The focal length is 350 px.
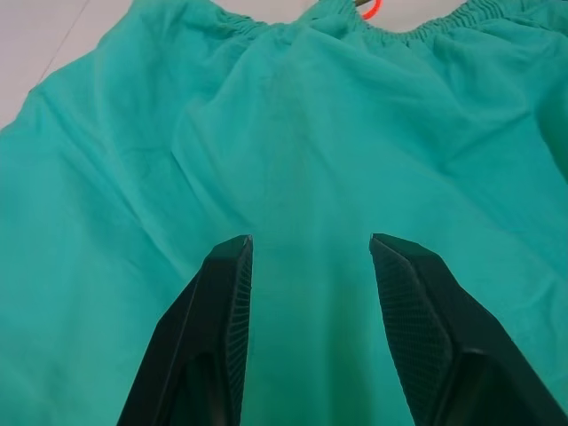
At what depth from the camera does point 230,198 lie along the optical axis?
166 mm

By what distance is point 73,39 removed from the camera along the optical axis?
312 millimetres

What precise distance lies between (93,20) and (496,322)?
393 mm

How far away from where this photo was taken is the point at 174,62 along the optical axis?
0.664 ft

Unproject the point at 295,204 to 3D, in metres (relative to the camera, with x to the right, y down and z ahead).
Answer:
(0.005, -0.004, 0.159)

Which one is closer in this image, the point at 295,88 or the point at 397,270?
the point at 397,270

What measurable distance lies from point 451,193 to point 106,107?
174 millimetres

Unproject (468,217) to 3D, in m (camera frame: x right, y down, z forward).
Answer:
(0.080, 0.002, 0.153)

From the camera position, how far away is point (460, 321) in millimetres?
63

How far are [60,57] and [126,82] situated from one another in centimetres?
16.6

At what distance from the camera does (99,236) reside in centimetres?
15.6

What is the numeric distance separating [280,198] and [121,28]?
5.43 inches

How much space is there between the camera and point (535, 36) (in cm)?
18.2

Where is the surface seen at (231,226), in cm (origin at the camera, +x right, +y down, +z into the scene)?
(-2.4, 0.6, 16.1)

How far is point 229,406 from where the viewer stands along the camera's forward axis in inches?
2.64

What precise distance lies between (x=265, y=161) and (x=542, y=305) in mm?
126

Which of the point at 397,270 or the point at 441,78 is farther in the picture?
the point at 441,78

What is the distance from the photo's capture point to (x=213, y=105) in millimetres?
186

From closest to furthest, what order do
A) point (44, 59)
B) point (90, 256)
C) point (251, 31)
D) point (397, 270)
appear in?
1. point (397, 270)
2. point (90, 256)
3. point (251, 31)
4. point (44, 59)

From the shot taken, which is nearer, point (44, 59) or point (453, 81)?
point (453, 81)

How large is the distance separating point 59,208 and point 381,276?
152 mm

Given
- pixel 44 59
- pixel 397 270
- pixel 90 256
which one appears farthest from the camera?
pixel 44 59

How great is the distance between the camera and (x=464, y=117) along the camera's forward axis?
0.542 feet
